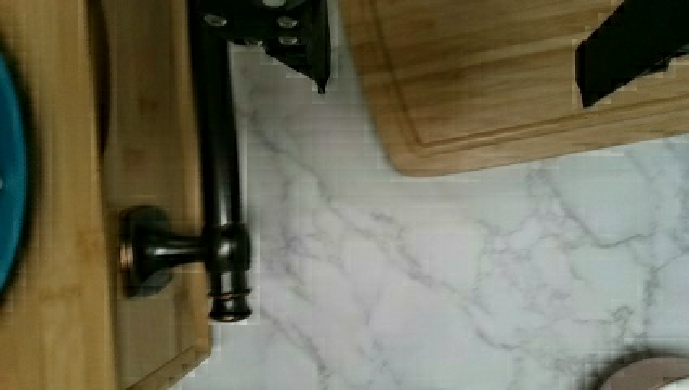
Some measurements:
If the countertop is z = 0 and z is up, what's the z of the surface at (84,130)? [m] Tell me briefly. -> Its height is 0.14 m.
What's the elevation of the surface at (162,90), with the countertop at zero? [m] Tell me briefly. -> It's 0.05 m up.
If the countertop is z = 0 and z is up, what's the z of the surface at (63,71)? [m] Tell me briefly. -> It's 0.14 m up.
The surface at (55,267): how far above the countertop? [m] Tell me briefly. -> Its height is 0.13 m.
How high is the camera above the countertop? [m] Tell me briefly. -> It's 0.36 m up.
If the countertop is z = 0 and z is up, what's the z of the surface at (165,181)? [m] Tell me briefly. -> It's 0.06 m up.
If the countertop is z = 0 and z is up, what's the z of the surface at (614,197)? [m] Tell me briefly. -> Its height is 0.00 m.
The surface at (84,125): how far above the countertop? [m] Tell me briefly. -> It's 0.14 m up.
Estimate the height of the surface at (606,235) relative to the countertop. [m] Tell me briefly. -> It's 0.00 m up.
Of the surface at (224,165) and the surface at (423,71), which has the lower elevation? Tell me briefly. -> It's the surface at (423,71).
